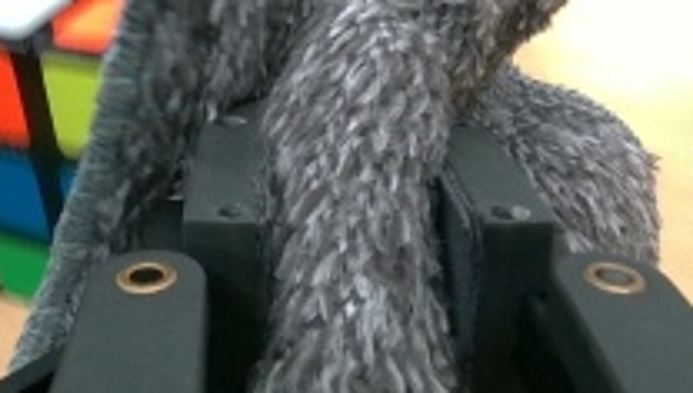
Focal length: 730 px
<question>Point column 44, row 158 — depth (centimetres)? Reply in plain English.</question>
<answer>Depth: 11.0 centimeters.</answer>
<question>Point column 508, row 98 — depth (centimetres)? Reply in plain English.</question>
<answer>Depth: 10.5 centimeters.</answer>
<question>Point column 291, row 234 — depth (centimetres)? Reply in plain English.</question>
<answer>Depth: 7.6 centimeters.</answer>
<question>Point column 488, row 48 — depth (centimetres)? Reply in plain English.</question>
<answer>Depth: 9.1 centimeters.</answer>
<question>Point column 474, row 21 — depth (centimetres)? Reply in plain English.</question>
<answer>Depth: 8.8 centimeters.</answer>
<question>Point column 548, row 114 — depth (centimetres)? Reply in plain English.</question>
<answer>Depth: 10.6 centimeters.</answer>
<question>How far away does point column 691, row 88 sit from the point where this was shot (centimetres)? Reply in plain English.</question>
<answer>Around 38.9 centimeters.</answer>
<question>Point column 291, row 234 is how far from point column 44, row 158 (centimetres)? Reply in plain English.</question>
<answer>~5.4 centimeters</answer>
